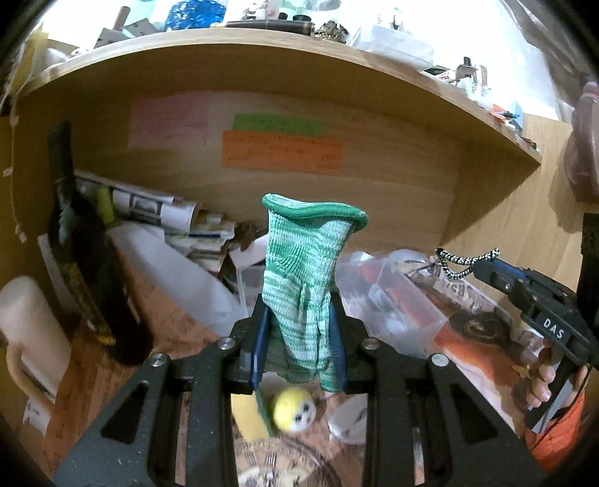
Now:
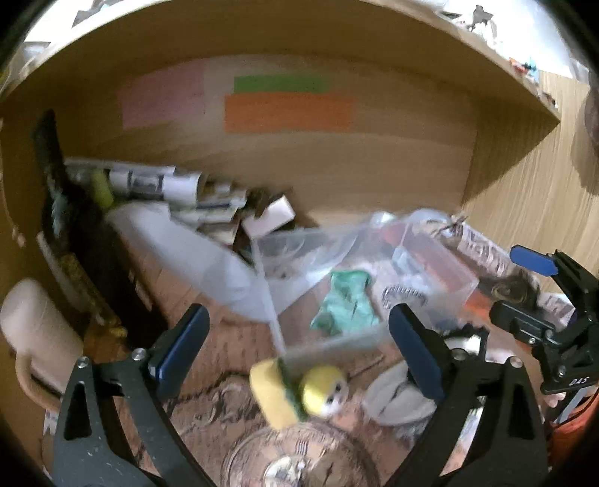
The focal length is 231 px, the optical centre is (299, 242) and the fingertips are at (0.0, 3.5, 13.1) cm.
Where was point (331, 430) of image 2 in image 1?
[299, 446]
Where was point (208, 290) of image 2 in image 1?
[194, 311]
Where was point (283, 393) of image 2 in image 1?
[256, 407]
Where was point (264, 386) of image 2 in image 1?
[239, 399]
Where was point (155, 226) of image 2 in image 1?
[151, 247]
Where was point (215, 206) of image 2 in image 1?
[206, 235]
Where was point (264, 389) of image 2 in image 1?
[239, 403]
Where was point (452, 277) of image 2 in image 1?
[423, 313]
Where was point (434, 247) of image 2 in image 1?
[408, 285]
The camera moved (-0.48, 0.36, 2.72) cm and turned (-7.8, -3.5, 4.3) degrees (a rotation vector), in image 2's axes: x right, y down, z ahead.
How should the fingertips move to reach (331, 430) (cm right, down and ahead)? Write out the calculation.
Match in image 1: (299, 446)
Lens distortion: too large to triangulate
Depth by eye ≈ 16.0 cm
Right of the camera ≈ 3.0 cm
Down from the camera ≈ 17.5 cm
Offset = (right, down, depth) − fingertips = (3.0, 17.5, 16.0) − (0.0, 3.5, 13.1) = (3.0, 14.0, 2.9) cm
Is that point where the fingertips would close? no
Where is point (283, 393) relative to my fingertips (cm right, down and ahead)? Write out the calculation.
Match in image 1: (256, 407)
Lens distortion: too large to triangulate
Depth by eye ≈ 15.0 cm
Right of the camera ≈ -1.2 cm
Down from the camera ≈ 11.6 cm
Offset = (right, down, depth) − fingertips = (-1.2, 11.6, 15.0) − (0.0, 3.5, 13.1) = (-1.2, 8.1, 1.9) cm
Is that point where the fingertips would close? no
